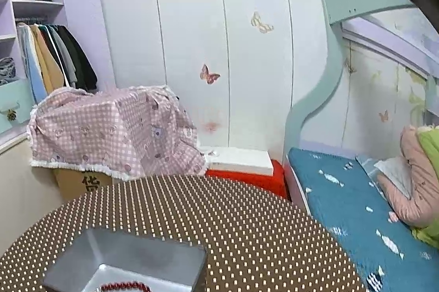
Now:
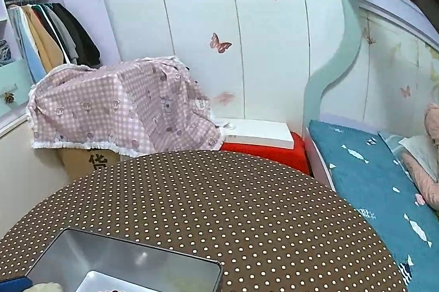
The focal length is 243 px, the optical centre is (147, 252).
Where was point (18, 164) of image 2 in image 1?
[16, 180]
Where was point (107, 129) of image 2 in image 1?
[101, 153]
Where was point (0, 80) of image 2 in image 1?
[5, 97]
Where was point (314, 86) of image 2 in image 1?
[295, 115]
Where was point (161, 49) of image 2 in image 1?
[154, 77]
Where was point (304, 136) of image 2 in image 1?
[284, 163]
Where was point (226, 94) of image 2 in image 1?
[213, 123]
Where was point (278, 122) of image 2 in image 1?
[259, 150]
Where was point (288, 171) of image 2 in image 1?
[260, 192]
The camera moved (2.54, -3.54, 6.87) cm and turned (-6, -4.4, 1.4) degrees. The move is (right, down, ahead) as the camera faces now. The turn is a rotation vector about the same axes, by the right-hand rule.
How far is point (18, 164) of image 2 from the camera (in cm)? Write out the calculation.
Match in image 1: (16, 180)
Lens distortion: too large to triangulate
Depth ≈ 88.9 cm
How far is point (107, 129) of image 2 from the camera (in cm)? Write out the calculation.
Match in image 1: (101, 153)
Lens distortion: too large to triangulate
Depth ≈ 86.1 cm
